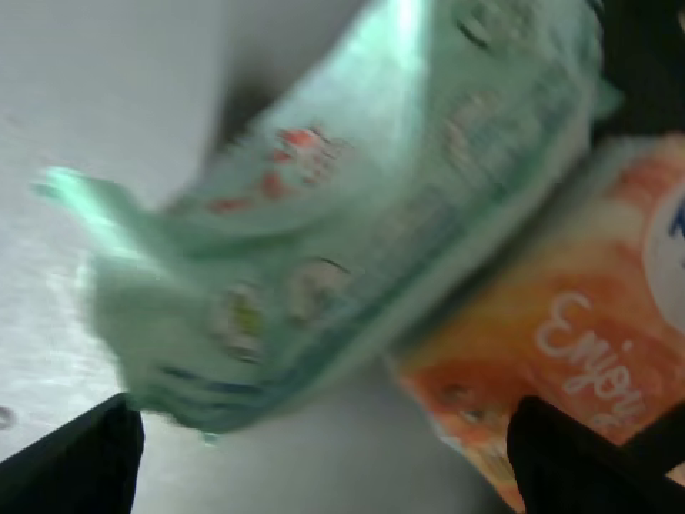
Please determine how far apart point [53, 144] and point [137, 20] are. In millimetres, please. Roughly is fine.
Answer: 34
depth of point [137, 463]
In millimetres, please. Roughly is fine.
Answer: 98
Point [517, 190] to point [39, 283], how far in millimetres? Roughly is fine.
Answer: 109
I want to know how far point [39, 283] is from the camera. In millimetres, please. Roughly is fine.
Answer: 108
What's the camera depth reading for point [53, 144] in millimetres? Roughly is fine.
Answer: 102
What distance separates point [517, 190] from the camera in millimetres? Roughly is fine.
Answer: 86
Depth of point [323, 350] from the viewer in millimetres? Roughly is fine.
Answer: 82
